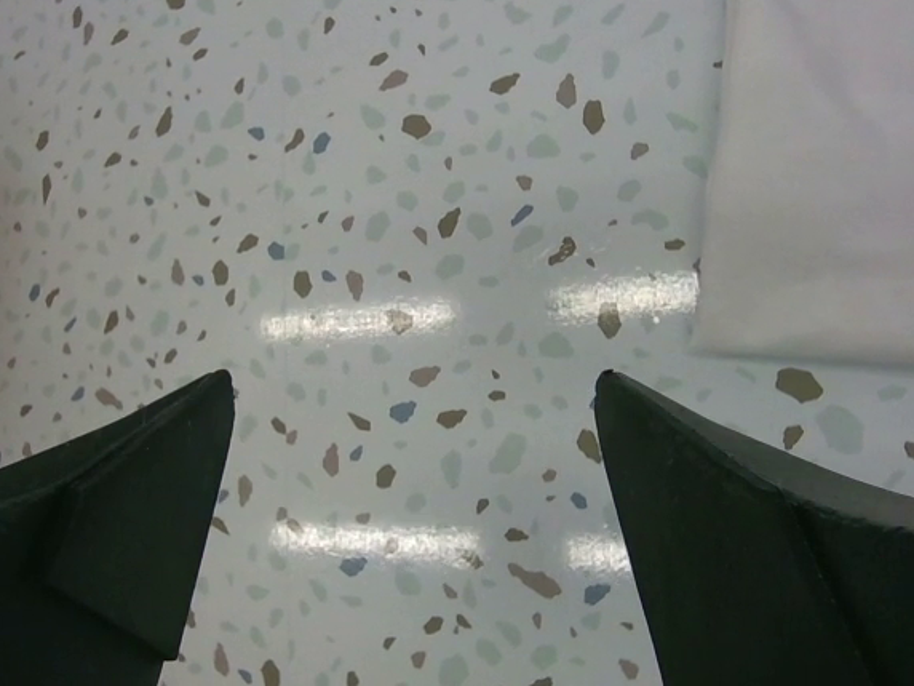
Depth-wise, along the approach, the cloth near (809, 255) lies in front of the fingers by 12 centimetres.
The left-right offset of the cloth with respect to the end effector is 18 centimetres right.
